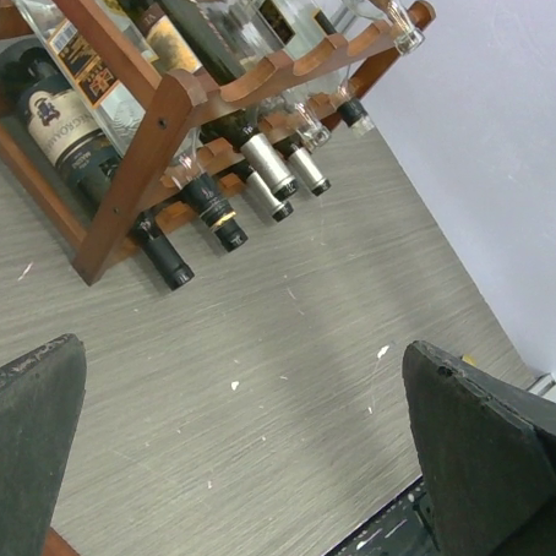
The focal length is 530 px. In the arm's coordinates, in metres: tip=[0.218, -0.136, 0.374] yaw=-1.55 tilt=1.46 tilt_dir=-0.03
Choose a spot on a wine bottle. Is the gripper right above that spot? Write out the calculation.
Wine bottle: at (65, 131)
Where the gripper would land: (32, 518)
Error right in the image ≈ -0.055 m, after correcting for the viewing angle (in raw pixels, the point is right of the landing spot)
Error up in the image ≈ 0.333 m
Image right, in the arm's axes = (cos(yaw), sin(yaw)) = (cos(-1.55), sin(-1.55)) = (0.021, -1.000)
Image up, in the arm's axes = (-sin(yaw), cos(yaw)) = (1.000, 0.021)
Move = error right × image right + error up × image up = -0.055 × (0.021, -1.000) + 0.333 × (1.000, 0.021) = (0.332, 0.062) m
Goal = tip + move = (0.218, -0.136) + (0.332, 0.062) = (0.550, -0.074) m
Length of the move = √(0.332² + 0.062²) = 0.338 m
Lined up (within 0.02 m)? 0.338 ≥ 0.02, so no
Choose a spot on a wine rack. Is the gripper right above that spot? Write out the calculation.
Wine rack: at (184, 101)
Where the gripper would land: (32, 518)
Error right in the image ≈ 0.005 m
Error up in the image ≈ 0.214 m
Image right, in the arm's axes = (cos(yaw), sin(yaw)) = (cos(-1.55), sin(-1.55)) = (0.021, -1.000)
Image up, in the arm's axes = (-sin(yaw), cos(yaw)) = (1.000, 0.021)
Move = error right × image right + error up × image up = 0.005 × (0.021, -1.000) + 0.214 × (1.000, 0.021) = (0.214, -0.001) m
Goal = tip + move = (0.218, -0.136) + (0.214, -0.001) = (0.432, -0.137) m
Length of the move = √(0.214² + (-0.001)²) = 0.214 m
Lined up (within 0.02 m)? 0.214 ≥ 0.02, so no
